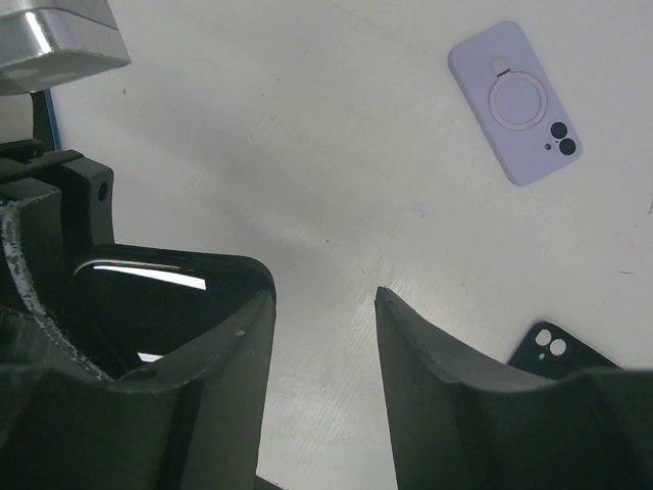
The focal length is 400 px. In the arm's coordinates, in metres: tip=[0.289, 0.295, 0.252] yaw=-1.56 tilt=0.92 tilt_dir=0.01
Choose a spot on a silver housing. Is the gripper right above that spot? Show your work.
Silver housing: pixel (61, 35)
Where the gripper would land: (325, 278)
Offset right in the image ≈ -0.067 m
Offset up in the image ≈ 0.071 m
Image right, in the arm's axes = (cos(yaw), sin(yaw)) = (cos(-1.56), sin(-1.56)) = (0.011, -1.000)
Image up, in the arm's axes = (-sin(yaw), cos(yaw)) = (1.000, 0.011)
Move = offset right · image right + offset up · image up = -0.067 · (0.011, -1.000) + 0.071 · (1.000, 0.011) = (0.070, 0.068) m
Goal = tip + move = (0.289, 0.295) + (0.070, 0.068) = (0.359, 0.363) m
Length of the move = √(0.070² + 0.068²) = 0.098 m
Lined up (within 0.02 m)? 0.098 ≥ 0.02, so no
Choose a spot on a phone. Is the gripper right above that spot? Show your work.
Phone: pixel (144, 296)
Where the gripper would land: (325, 278)
Offset right in the image ≈ -0.064 m
Offset up in the image ≈ 0.001 m
Image right, in the arm's axes = (cos(yaw), sin(yaw)) = (cos(-1.56), sin(-1.56)) = (0.011, -1.000)
Image up, in the arm's axes = (-sin(yaw), cos(yaw)) = (1.000, 0.011)
Move = offset right · image right + offset up · image up = -0.064 · (0.011, -1.000) + 0.001 · (1.000, 0.011) = (0.000, 0.064) m
Goal = tip + move = (0.289, 0.295) + (0.000, 0.064) = (0.289, 0.359) m
Length of the move = √(0.000² + 0.064²) = 0.064 m
Lined up (within 0.02 m)? 0.064 ≥ 0.02, so no
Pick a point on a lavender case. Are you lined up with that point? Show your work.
Lavender case: pixel (519, 102)
Where the gripper would land: (325, 278)
Offset right in the image ≈ 0.188 m
Offset up in the image ≈ 0.168 m
Image right, in the arm's axes = (cos(yaw), sin(yaw)) = (cos(-1.56), sin(-1.56)) = (0.011, -1.000)
Image up, in the arm's axes = (-sin(yaw), cos(yaw)) = (1.000, 0.011)
Move = offset right · image right + offset up · image up = 0.188 · (0.011, -1.000) + 0.168 · (1.000, 0.011) = (0.170, -0.186) m
Goal = tip + move = (0.289, 0.295) + (0.170, -0.186) = (0.459, 0.109) m
Length of the move = √(0.170² + (-0.186)²) = 0.252 m
Lined up (within 0.02 m)? 0.252 ≥ 0.02, so no
